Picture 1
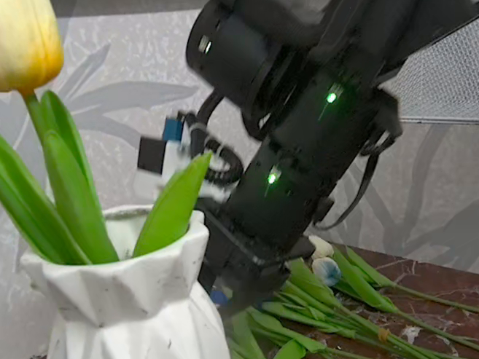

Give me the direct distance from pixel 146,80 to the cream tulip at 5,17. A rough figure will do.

Around 551 mm.

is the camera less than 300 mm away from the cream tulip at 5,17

Yes.

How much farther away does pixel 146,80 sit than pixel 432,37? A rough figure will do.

Around 443 mm.

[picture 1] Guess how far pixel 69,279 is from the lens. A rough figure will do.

Around 166 mm.

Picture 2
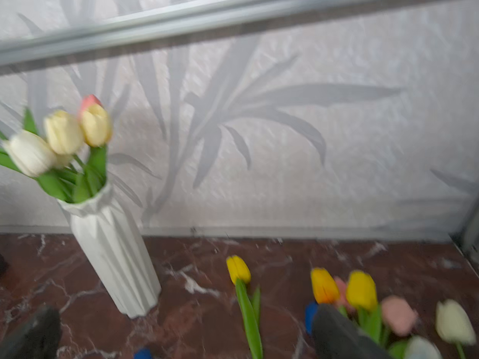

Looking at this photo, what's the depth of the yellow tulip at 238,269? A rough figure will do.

Around 452 mm.

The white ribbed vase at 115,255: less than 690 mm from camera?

Yes.

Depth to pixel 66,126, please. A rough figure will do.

Around 229 mm.

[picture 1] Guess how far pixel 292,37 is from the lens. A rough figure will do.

Around 312 mm.

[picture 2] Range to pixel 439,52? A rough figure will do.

Around 388 mm.

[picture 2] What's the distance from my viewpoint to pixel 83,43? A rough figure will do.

Around 320 mm.

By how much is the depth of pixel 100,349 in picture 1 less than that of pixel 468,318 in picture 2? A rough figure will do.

263 mm.

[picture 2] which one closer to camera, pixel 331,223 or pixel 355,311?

Pixel 355,311.

